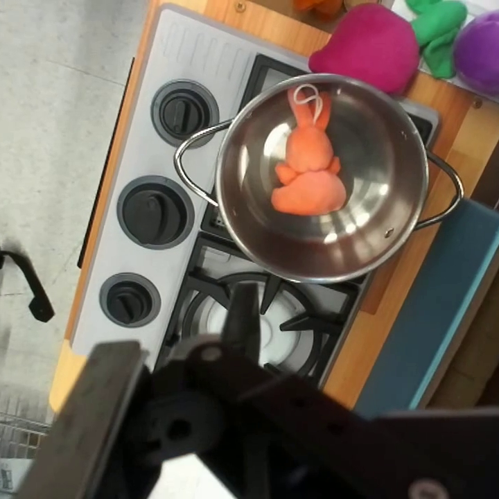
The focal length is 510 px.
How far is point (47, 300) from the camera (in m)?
0.874
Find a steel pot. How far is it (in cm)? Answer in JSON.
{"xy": [333, 247], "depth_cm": 33.7}
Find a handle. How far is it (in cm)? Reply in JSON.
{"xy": [218, 127], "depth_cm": 29.7}
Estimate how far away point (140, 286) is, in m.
0.382
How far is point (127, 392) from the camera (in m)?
0.098
